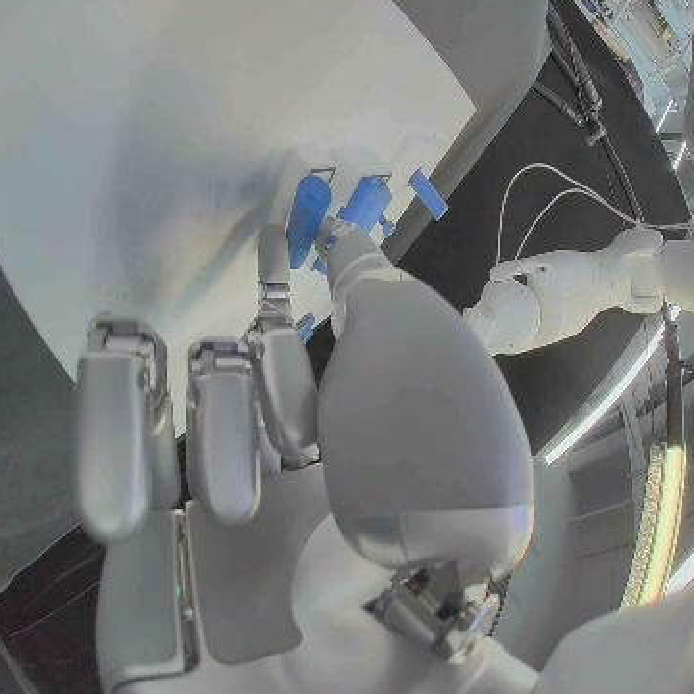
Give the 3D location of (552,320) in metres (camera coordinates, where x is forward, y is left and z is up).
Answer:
(0.306, -0.293, 0.023)

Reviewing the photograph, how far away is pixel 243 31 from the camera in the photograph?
1.69 inches

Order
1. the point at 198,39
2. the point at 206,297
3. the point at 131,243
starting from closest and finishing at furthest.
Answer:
1. the point at 198,39
2. the point at 131,243
3. the point at 206,297

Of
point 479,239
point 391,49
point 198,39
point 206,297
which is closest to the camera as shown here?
point 198,39

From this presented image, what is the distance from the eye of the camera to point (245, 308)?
7.07 inches

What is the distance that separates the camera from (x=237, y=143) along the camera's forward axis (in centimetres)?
7.1

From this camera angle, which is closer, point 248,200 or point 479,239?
point 248,200

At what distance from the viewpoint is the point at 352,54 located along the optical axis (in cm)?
7.5

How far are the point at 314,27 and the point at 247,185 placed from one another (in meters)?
0.06

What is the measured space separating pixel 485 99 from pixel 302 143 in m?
0.30

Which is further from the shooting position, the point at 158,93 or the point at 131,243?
the point at 131,243

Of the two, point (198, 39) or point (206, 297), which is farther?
point (206, 297)

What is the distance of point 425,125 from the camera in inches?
6.81

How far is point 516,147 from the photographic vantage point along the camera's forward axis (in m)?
0.51

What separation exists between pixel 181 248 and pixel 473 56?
23.4 cm

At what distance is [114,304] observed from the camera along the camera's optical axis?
7.5cm

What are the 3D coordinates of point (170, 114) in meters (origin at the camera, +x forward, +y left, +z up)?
(0.046, 0.045, 0.048)

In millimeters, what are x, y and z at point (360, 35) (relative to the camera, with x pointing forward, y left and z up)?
(69, -8, 93)

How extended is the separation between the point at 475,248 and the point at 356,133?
678 millimetres

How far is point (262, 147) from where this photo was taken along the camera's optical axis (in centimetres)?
8.1

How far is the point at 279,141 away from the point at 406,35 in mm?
75

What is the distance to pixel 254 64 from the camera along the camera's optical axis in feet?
0.17

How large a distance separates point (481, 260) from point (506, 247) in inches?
3.12
